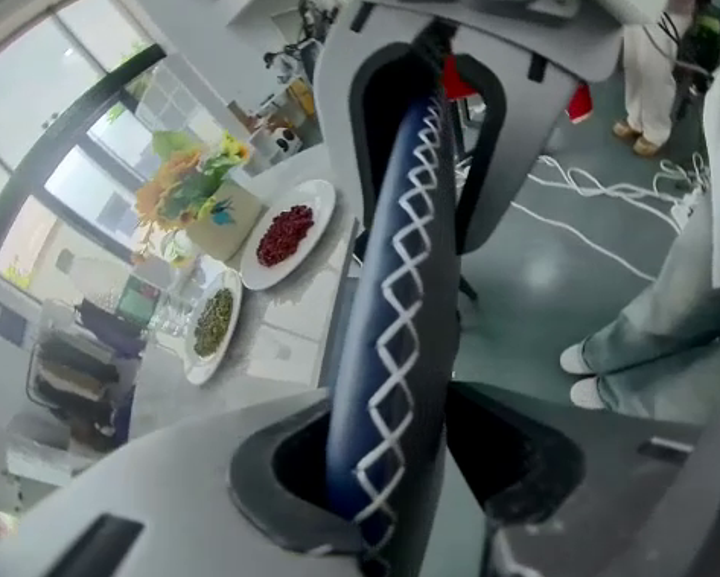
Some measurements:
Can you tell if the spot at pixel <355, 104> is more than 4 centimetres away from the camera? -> Yes
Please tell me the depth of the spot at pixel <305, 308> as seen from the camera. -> About 20.5 centimetres
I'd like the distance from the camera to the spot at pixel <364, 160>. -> About 11.2 centimetres
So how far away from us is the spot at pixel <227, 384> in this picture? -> About 22.8 centimetres
